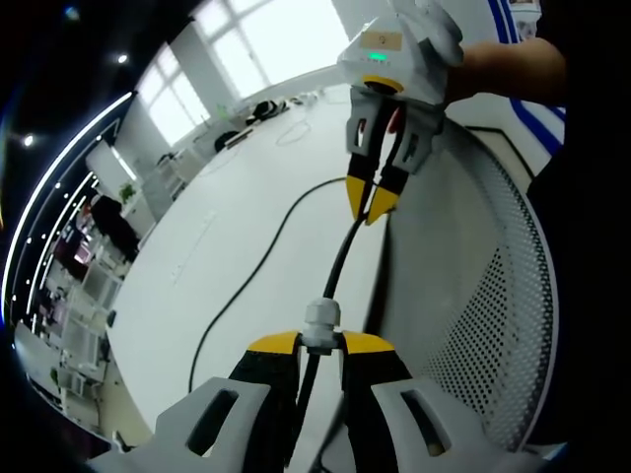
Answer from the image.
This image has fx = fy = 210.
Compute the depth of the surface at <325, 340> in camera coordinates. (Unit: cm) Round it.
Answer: 10cm
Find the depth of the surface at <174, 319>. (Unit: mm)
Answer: 434mm
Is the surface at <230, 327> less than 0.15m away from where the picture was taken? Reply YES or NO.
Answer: NO
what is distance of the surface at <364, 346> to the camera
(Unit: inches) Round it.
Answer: 3in
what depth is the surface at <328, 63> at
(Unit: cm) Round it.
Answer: 167cm
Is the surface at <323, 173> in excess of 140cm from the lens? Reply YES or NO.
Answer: NO
